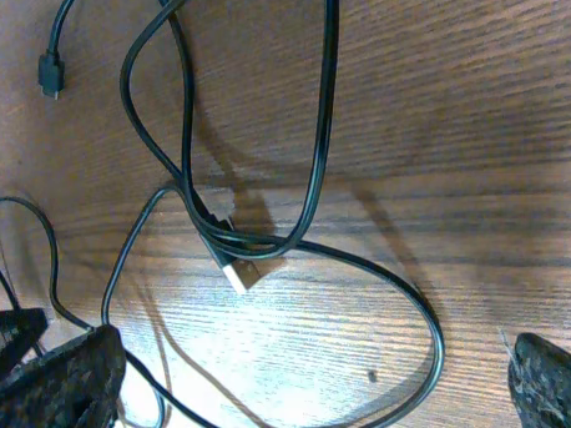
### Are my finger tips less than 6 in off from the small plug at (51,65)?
no

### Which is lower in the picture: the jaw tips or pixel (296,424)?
pixel (296,424)

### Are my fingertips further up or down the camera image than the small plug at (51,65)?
down

